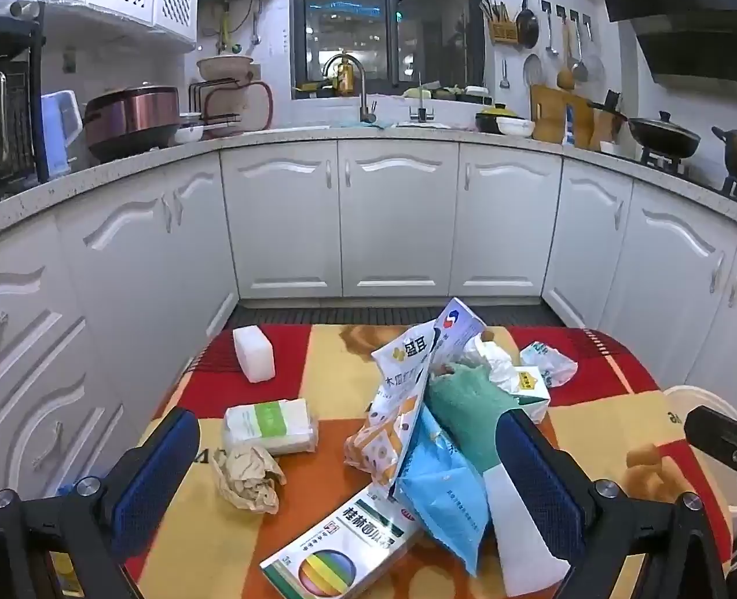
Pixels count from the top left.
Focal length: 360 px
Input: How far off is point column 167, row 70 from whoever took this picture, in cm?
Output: 125.1 centimetres
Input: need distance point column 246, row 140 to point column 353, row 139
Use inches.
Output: 15.4 inches
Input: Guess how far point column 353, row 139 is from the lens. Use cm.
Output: 120.7 centimetres
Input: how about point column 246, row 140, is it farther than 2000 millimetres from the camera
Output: no
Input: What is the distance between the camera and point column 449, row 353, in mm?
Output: 274 millimetres
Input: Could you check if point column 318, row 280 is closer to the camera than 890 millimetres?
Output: no
